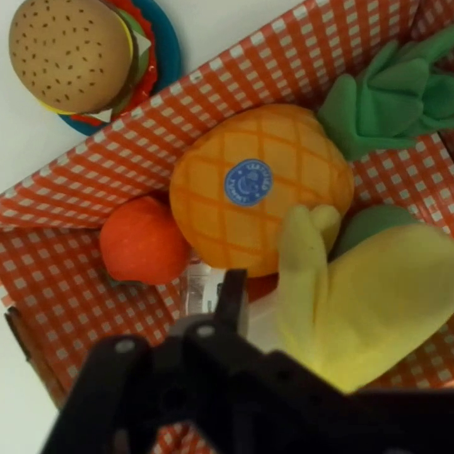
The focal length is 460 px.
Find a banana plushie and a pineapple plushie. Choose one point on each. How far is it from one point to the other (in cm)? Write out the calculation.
Banana plushie: pixel (362, 304), depth ≈ 18.4 cm
Pineapple plushie: pixel (265, 166), depth ≈ 21.6 cm
Gap in the image plane ≈ 7.2 cm
Depth gap = 21.6 - 18.4 = 3.2 cm
Straight-line distance = sqrt(gap in the image plane^2 + depth gap^2) = sqrt(7.2^2 + 3.2^2) = 7.9 cm
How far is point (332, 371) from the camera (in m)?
0.186
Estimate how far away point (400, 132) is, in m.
0.234
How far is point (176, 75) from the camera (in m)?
0.296
